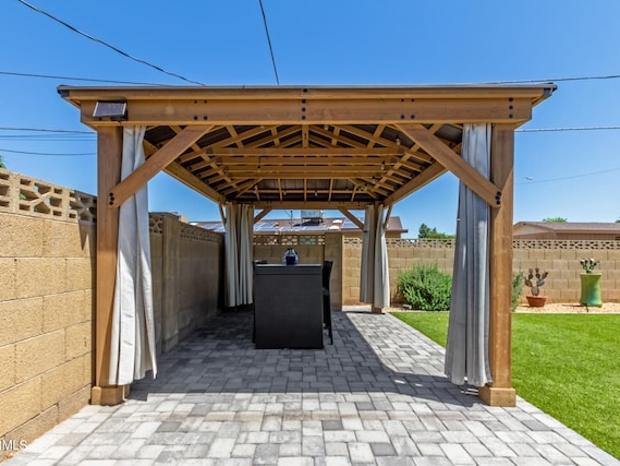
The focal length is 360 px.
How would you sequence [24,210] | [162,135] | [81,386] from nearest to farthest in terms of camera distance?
1. [24,210]
2. [81,386]
3. [162,135]

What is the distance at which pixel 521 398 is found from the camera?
10.8 feet

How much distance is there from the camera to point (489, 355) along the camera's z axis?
10.6ft

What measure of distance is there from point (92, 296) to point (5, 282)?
0.92 m

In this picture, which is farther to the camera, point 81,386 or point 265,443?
point 81,386

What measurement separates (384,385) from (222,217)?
5.40 meters

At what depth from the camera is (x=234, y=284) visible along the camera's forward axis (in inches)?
303

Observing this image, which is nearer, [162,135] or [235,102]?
[235,102]

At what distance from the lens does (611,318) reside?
759 centimetres

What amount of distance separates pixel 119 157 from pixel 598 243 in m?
11.0

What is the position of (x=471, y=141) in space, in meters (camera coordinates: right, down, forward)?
(1.46, -0.83, 3.30)

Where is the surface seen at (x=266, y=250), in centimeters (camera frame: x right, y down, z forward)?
(-107, 43, 875)

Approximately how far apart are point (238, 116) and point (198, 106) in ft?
1.17

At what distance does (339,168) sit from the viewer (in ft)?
19.7

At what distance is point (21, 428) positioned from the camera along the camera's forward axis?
2.25 metres

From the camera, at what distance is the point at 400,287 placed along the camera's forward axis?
891 centimetres

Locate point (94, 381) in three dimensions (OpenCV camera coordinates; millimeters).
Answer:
(-1859, 1275, 3030)

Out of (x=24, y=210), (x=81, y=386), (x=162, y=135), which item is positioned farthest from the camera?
(x=162, y=135)

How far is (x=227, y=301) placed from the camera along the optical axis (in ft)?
25.0

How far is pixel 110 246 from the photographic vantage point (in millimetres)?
3038

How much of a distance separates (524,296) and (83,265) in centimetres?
981

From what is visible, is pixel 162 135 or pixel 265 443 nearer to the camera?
pixel 265 443

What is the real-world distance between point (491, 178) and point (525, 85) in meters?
0.82
